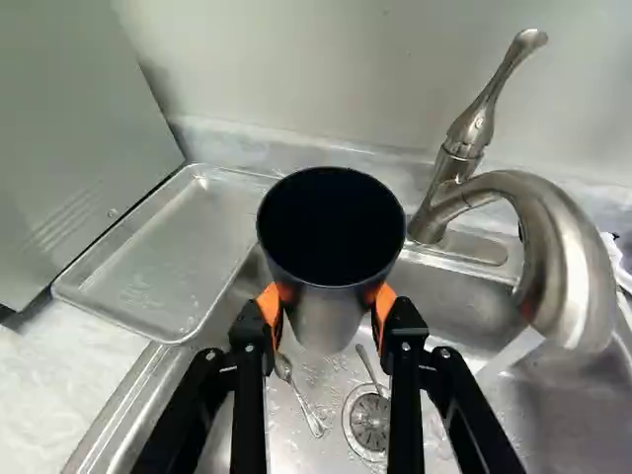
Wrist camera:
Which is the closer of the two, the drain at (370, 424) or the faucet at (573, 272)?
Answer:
the faucet
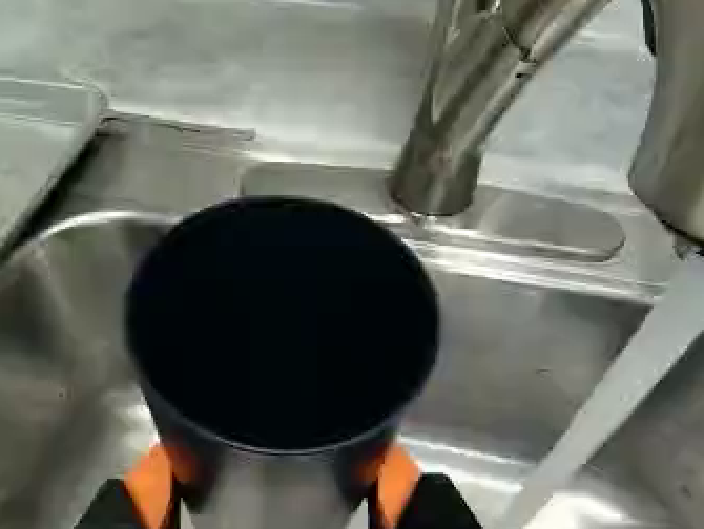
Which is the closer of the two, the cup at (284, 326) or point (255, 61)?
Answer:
the cup at (284, 326)
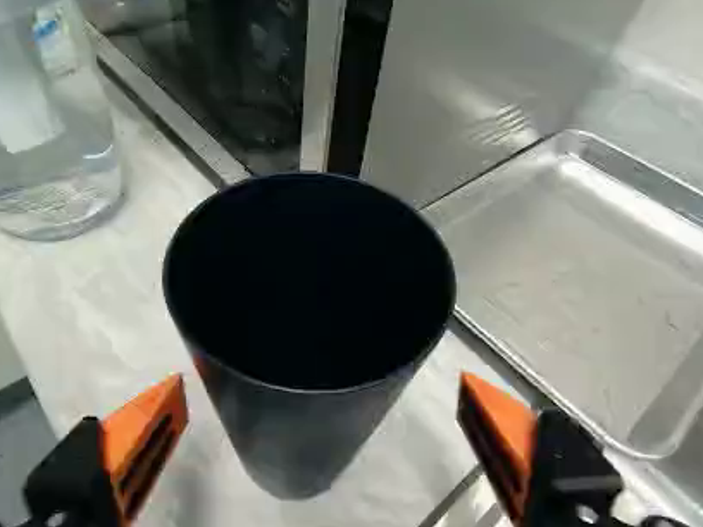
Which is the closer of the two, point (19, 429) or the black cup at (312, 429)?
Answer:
the black cup at (312, 429)
